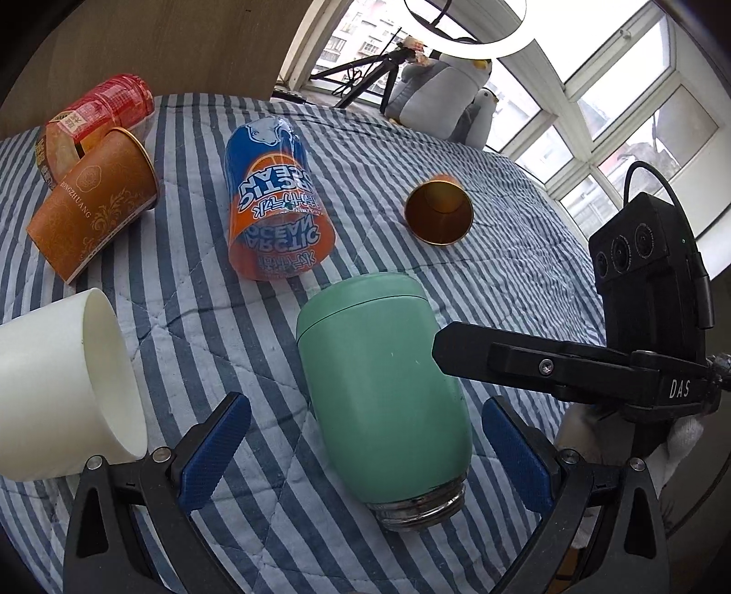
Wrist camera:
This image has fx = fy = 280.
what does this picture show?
it shows a gripper over a striped cloth scattered with cups and containers, with windows and plush toys behind.
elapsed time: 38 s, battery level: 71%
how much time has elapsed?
38 seconds have elapsed.
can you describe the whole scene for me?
a gripper with blue pads is reaching over a blue and white striped cloth with several cups and containers lying on it, including a mint-green one between the jaws. in the background there are big windows, a tripod and some plush penguins. another black device marked das sticks in from the right.
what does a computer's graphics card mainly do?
renders images for the display
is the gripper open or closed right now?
it's open
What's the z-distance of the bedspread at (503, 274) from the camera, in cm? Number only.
40.6
